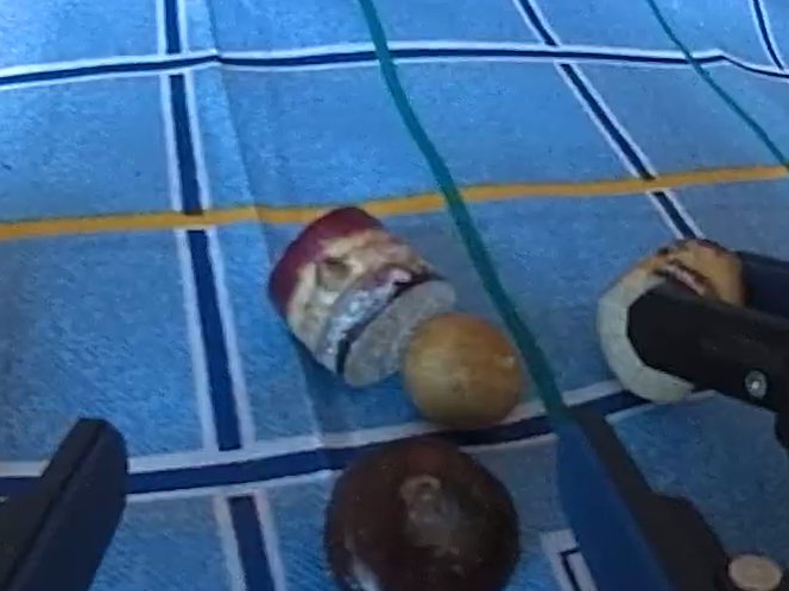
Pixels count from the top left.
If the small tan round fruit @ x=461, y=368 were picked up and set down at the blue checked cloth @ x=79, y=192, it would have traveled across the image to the left.
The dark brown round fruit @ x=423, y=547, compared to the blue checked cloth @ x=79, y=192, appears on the right side in the image.
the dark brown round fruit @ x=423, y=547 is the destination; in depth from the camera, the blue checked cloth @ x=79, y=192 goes closer
